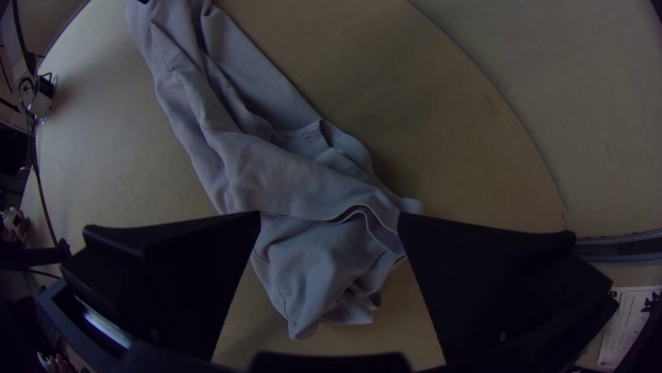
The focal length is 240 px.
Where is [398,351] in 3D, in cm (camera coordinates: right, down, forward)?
(8.6, 24.4, 21.5)

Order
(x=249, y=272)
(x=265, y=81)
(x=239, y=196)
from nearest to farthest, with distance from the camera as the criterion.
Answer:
(x=239, y=196)
(x=249, y=272)
(x=265, y=81)

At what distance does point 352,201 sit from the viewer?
0.627ft

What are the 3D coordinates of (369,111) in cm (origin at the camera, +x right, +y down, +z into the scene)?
(4.5, -5.3, 26.8)

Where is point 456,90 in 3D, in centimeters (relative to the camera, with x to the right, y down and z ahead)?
(18.0, -9.6, 29.3)

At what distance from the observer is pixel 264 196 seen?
0.190 m

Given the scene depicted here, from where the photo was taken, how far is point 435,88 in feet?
0.945

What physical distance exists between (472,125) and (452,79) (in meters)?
0.072

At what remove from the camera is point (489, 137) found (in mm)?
286

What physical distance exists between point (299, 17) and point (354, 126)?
0.573 feet

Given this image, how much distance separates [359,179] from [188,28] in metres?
0.281

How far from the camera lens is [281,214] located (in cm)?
19.4

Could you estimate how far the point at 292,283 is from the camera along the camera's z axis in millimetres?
179

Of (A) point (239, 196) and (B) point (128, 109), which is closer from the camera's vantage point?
(A) point (239, 196)

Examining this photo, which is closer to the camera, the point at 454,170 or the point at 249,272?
the point at 249,272

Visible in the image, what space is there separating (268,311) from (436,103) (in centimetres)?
32.2

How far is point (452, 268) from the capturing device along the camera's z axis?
63 mm

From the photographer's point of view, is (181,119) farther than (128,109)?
No

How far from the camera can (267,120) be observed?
24.8cm

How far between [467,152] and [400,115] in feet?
0.348

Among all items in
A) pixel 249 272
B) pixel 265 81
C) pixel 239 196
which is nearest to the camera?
pixel 239 196

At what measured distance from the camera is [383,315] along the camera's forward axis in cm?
22.5

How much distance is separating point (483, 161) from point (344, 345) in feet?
0.966
